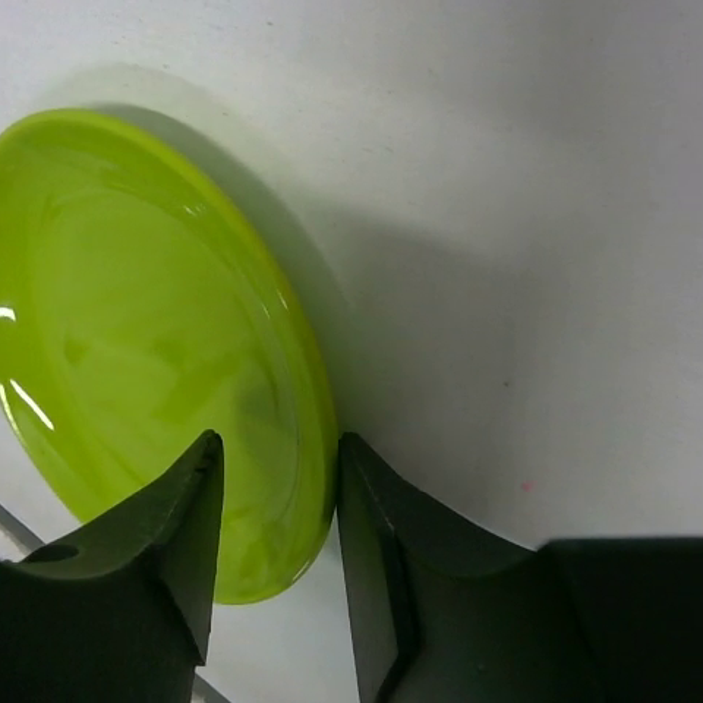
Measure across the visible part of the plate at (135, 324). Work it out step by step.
Real size ≈ 15.0 cm
Edge pixels: (36, 114), (267, 598)
Size in the image = √((267 - 36)² + (598 - 114)²) = 536 px
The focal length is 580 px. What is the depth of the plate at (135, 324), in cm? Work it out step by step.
Depth = focal length · real size / size in the image = 580 · 15.0 / 536 = 16.2 cm
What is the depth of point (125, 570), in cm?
6.4
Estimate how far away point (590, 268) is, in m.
0.105
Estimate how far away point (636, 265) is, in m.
0.100
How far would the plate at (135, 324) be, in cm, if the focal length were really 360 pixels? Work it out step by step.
Depth = focal length · real size / size in the image = 360 · 15.0 / 536 = 10.1 cm
